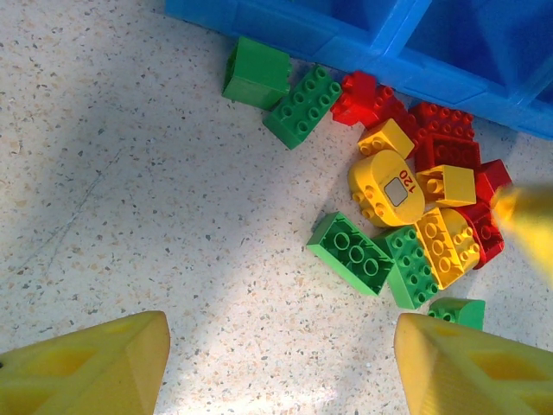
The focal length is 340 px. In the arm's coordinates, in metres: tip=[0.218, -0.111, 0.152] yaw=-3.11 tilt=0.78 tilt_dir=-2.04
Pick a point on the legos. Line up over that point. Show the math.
Legos: at (406, 208)
Where the gripper would land: (189, 296)
Gap right in the image ≈ 0.158 m
Gap up in the image ≈ 0.066 m
Image right, in the arm's axes = (cos(yaw), sin(yaw)) = (cos(-3.11), sin(-3.11)) = (-1.000, -0.032)
Image up, in the arm's axes = (-sin(yaw), cos(yaw)) = (0.032, -1.000)
Move = gap right × image right + gap up × image up = 0.158 × (-1.000, -0.032) + 0.066 × (0.032, -1.000) = (-0.156, -0.071) m
Goal = tip + move = (0.218, -0.111) + (-0.156, -0.071) = (0.062, -0.182) m
Distance to move = √((-0.156)² + (-0.071)²) = 0.171 m
Lined up before moving (within 0.02 m)? 0.171 ≥ 0.02, so no
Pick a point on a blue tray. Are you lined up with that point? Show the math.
Blue tray: at (285, 26)
Where the gripper would land: (189, 296)
Gap right in the image ≈ 0.045 m
Gap up in the image ≈ 0.179 m
Image right, in the arm's axes = (cos(yaw), sin(yaw)) = (cos(-3.11), sin(-3.11)) = (-1.000, -0.032)
Image up, in the arm's axes = (-sin(yaw), cos(yaw)) = (0.032, -1.000)
Move = gap right × image right + gap up × image up = 0.045 × (-1.000, -0.032) + 0.179 × (0.032, -1.000) = (-0.039, -0.180) m
Goal = tip + move = (0.218, -0.111) + (-0.039, -0.180) = (0.179, -0.291) m
Distance to move = √((-0.039)² + (-0.180)²) = 0.184 m
Lined up (within 0.02 m)? 0.184 ≥ 0.02, so no
